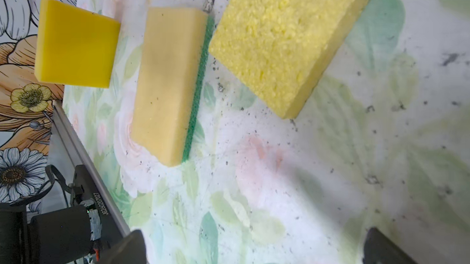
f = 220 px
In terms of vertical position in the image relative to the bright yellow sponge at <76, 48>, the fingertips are further down.
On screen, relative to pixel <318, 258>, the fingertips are higher.
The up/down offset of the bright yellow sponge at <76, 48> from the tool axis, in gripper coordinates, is 3.7 cm up.
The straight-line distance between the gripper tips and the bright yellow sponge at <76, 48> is 29.0 cm.
